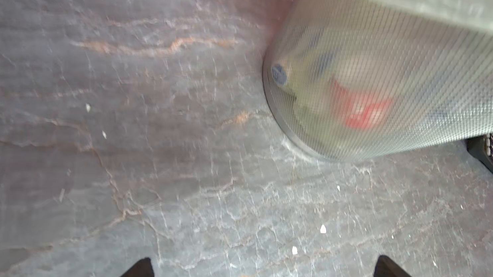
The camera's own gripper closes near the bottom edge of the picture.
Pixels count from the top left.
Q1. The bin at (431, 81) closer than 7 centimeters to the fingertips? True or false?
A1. False

